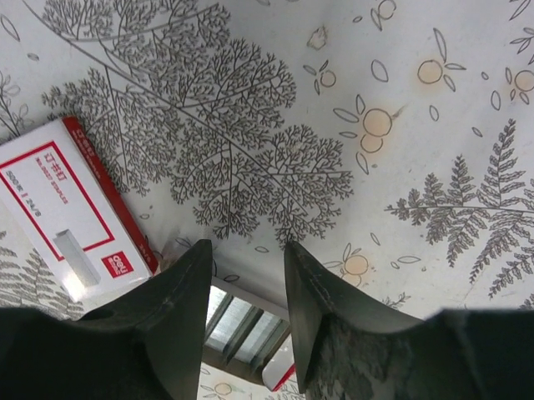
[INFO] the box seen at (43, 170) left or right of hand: Left.
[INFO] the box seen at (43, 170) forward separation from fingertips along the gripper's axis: 0.01 m.
